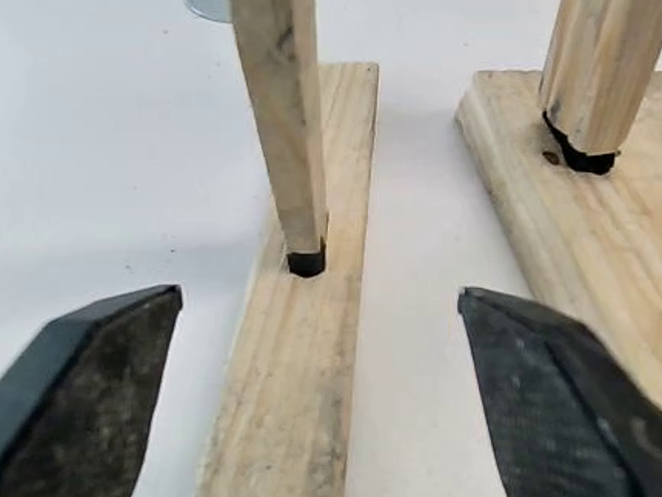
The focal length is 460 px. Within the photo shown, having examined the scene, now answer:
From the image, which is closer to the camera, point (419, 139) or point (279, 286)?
point (279, 286)

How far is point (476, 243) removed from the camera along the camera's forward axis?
0.19m

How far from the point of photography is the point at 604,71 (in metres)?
0.15

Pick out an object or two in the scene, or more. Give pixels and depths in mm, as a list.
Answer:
- leg [288,111]: 99 mm

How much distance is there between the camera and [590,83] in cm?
16.0

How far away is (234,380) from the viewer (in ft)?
0.41

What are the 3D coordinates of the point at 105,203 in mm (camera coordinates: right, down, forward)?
(-90, -18, 182)

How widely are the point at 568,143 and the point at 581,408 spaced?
0.485 ft

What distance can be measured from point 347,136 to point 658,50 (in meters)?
0.10

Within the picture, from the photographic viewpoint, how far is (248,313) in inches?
5.41

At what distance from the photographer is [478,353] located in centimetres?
9.2

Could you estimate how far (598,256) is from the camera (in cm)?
15.6

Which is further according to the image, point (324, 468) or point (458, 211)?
point (458, 211)

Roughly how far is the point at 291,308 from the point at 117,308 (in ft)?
0.23

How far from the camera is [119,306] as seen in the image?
7.6 cm

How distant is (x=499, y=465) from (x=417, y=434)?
2.30 inches

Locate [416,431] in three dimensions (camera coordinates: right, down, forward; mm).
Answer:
(25, 55, 140)

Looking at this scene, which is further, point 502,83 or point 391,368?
point 502,83
